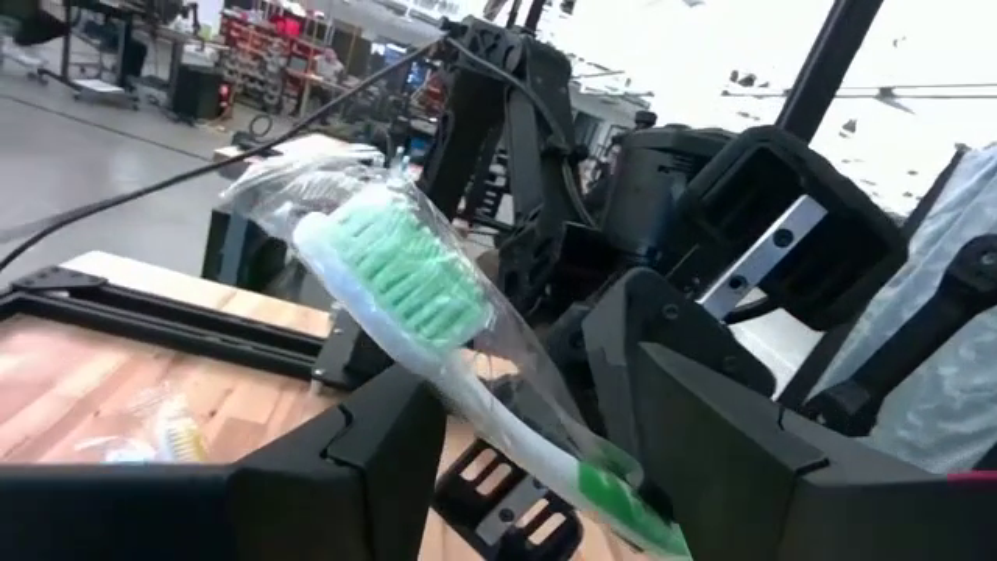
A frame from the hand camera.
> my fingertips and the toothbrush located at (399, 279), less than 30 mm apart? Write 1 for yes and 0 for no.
0
